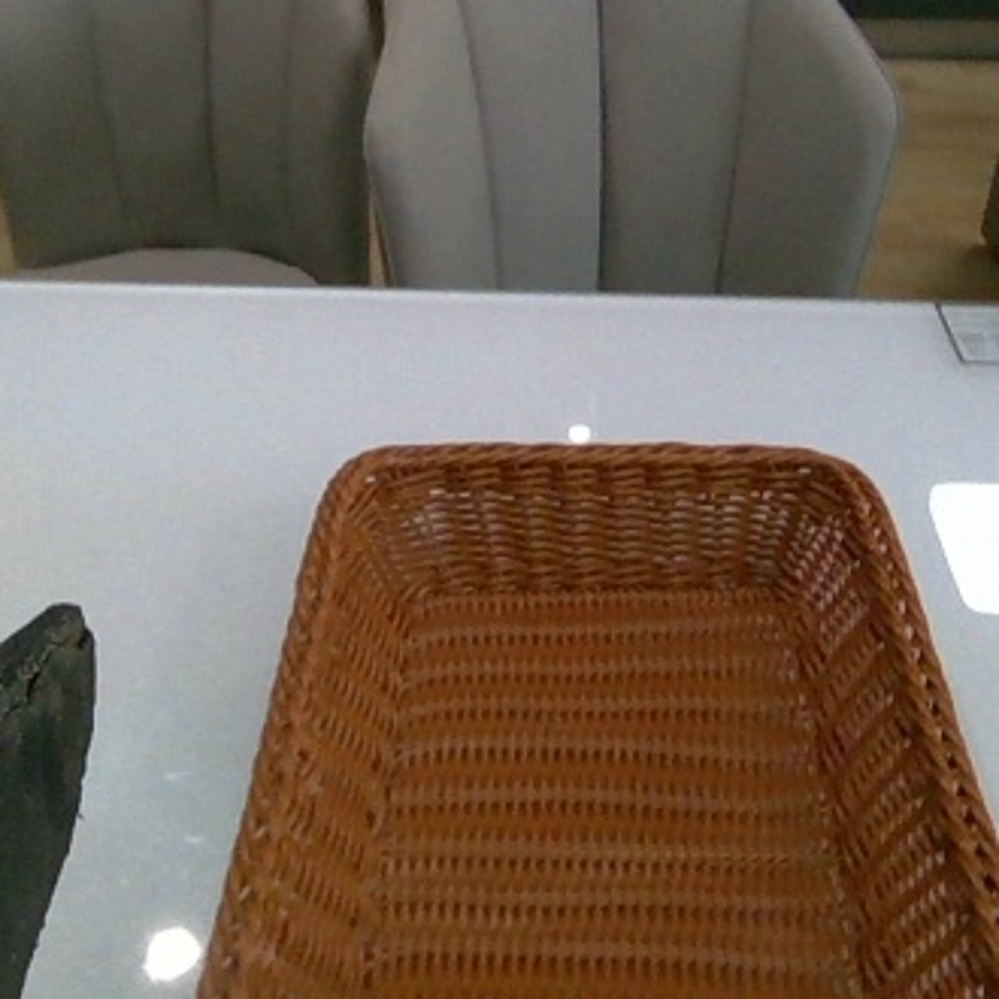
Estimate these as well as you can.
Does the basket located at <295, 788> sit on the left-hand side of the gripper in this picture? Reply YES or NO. YES
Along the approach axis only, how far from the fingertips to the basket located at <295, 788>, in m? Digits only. 0.209
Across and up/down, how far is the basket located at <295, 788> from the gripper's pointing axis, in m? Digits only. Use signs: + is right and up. [-0.076, -0.259]
